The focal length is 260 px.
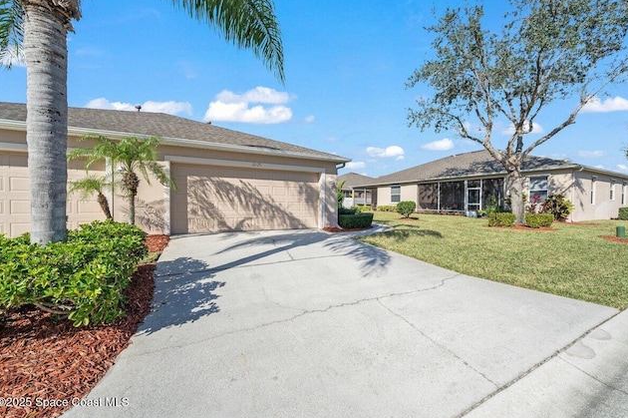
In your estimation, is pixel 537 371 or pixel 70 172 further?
pixel 70 172

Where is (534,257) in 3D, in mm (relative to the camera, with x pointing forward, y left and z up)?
(6563, -5514, -1221)

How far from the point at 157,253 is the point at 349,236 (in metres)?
5.77

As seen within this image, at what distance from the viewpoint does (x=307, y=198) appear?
11.0 metres

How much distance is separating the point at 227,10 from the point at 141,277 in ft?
16.4

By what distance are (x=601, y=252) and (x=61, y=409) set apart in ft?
35.9

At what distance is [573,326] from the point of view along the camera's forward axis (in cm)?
321

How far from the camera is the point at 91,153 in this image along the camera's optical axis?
268 inches

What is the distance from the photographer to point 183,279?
4653mm

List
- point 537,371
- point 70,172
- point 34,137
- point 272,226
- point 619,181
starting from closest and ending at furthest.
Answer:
point 537,371, point 34,137, point 70,172, point 272,226, point 619,181

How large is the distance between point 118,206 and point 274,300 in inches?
274

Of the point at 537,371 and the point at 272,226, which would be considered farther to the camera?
the point at 272,226

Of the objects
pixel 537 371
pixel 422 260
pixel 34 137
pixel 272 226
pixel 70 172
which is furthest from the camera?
pixel 272 226

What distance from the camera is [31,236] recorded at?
2955 mm

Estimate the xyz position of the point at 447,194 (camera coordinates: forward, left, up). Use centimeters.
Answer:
(2085, -1058, 119)

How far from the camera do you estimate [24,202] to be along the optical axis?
23.2ft

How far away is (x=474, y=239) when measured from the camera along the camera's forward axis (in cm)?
898

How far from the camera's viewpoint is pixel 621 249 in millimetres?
7498

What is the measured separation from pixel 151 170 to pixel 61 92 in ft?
17.1

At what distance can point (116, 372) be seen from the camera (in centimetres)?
231

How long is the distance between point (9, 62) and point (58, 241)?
247 inches

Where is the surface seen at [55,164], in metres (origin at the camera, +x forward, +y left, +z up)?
(2.96, 2.94, 0.51)

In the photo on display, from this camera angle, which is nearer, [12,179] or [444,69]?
[12,179]
